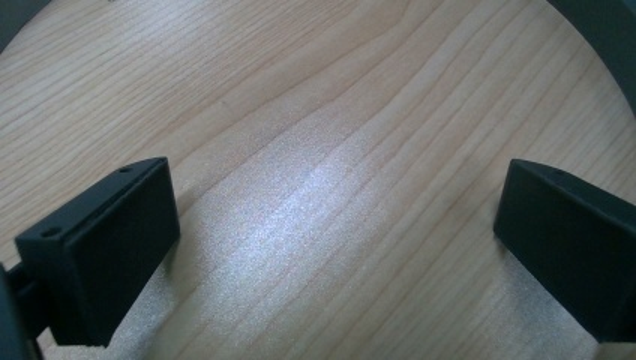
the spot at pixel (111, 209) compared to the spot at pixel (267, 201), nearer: The spot at pixel (111, 209)
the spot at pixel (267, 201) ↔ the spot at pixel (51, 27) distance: 11.1 cm
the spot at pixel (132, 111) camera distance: 11.1 cm
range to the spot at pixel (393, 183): 10.4 cm
